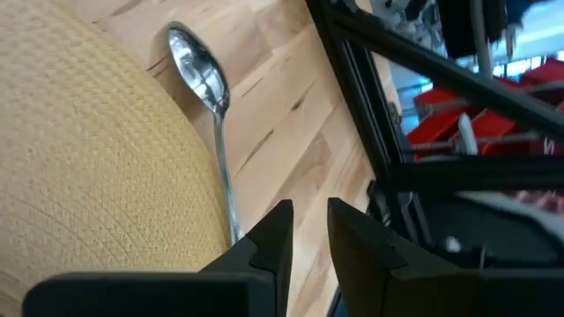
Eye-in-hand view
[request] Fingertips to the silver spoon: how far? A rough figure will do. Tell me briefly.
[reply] Close to 5 inches.
